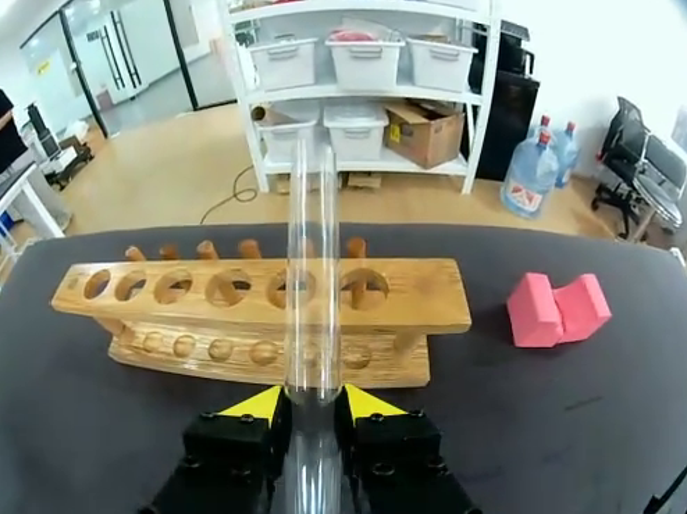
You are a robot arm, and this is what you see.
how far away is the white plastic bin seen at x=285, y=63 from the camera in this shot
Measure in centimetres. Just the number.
98.1
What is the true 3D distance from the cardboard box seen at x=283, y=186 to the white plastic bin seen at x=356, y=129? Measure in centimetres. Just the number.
53.5
